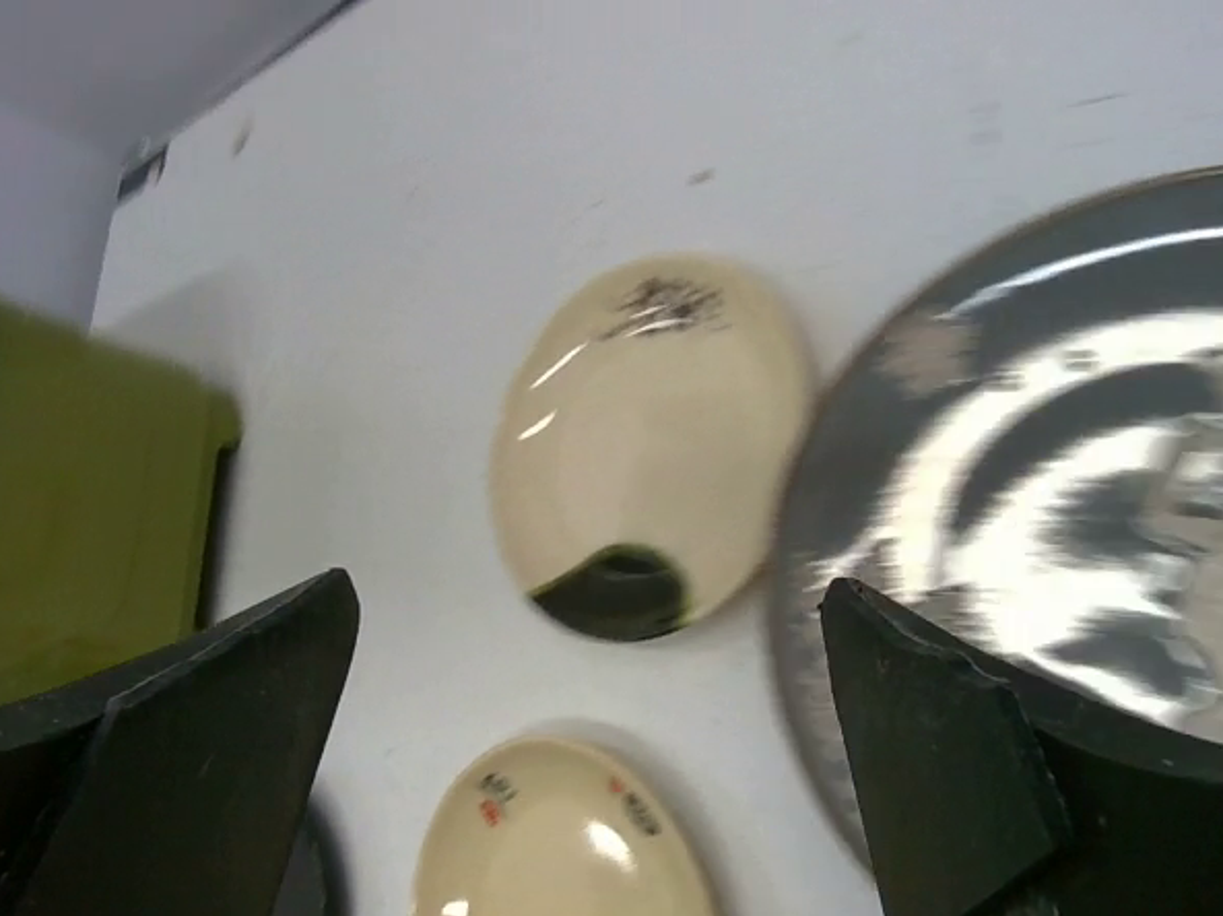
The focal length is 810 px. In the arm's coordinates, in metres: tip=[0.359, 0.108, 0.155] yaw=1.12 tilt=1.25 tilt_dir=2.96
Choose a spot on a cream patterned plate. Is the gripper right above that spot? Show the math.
Cream patterned plate: at (559, 881)
Going straight down, the gripper lands at: (874, 654)
Gap right in the image: about -0.129 m
Gap up in the image: about -0.080 m
Image right, in the arm's axes = (cos(yaw), sin(yaw)) = (cos(1.12), sin(1.12)) = (0.436, 0.900)
Image up, in the arm's axes = (-sin(yaw), cos(yaw)) = (-0.900, 0.436)
Move = gap right * image right + gap up * image up = -0.129 * (0.436, 0.900) + (-0.080) * (-0.900, 0.436) = (0.016, -0.151) m
Target = tip + move = (0.359, 0.108) + (0.016, -0.151) = (0.375, -0.043) m
Distance to move = sqrt(0.016^2 + (-0.151)^2) = 0.152 m
Lined up (within 0.02 m)? 0.152 >= 0.02, so no
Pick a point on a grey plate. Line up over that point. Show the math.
Grey plate: at (1044, 454)
Going straight down, the gripper lands at: (874, 654)
Gap right in the image: about 0.057 m
Gap up in the image: about 0.053 m
Image right, in the arm's axes = (cos(yaw), sin(yaw)) = (cos(1.12), sin(1.12)) = (0.436, 0.900)
Image up, in the arm's axes = (-sin(yaw), cos(yaw)) = (-0.900, 0.436)
Move = gap right * image right + gap up * image up = 0.057 * (0.436, 0.900) + 0.053 * (-0.900, 0.436) = (-0.023, 0.074) m
Target = tip + move = (0.359, 0.108) + (-0.023, 0.074) = (0.336, 0.182) m
Distance to move = sqrt((-0.023)^2 + 0.074^2) = 0.077 m
Lined up before moving (within 0.02 m)? 0.077 >= 0.02, so no
